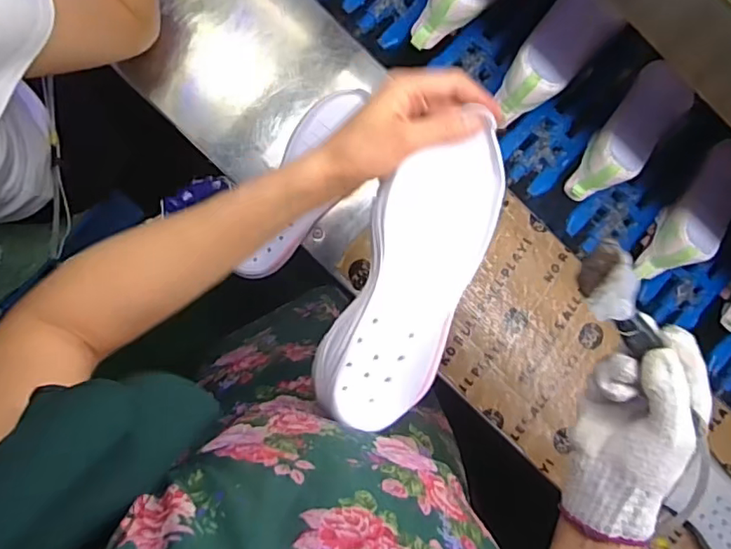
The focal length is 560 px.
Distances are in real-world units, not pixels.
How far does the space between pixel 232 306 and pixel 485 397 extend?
33.9cm

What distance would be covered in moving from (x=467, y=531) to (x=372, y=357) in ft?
0.45

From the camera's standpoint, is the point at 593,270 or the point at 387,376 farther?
the point at 387,376

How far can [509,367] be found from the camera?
715 mm

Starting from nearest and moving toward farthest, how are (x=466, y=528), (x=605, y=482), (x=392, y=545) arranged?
(x=392, y=545), (x=466, y=528), (x=605, y=482)

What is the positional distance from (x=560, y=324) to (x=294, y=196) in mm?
472

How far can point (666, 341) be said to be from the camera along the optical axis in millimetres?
370

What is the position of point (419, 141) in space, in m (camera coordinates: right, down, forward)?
(0.036, -0.087, 0.370)

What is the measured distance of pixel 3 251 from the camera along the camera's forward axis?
88.0 centimetres

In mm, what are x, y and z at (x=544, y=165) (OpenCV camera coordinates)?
(242, -148, 761)

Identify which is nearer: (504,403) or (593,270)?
(593,270)

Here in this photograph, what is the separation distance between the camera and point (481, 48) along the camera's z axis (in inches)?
29.30

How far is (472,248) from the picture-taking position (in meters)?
0.42

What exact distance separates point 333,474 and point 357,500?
0.02m

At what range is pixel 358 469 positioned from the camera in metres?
0.31

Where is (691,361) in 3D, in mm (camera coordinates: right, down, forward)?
(215, 58, 370)

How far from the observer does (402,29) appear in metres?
0.75

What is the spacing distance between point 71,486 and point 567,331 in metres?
0.63

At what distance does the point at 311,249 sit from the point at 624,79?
1.499ft

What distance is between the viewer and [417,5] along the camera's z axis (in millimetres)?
743

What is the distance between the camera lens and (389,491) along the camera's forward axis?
30.3cm

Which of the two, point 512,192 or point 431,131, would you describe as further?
point 512,192

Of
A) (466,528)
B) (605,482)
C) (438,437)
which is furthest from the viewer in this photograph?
(438,437)
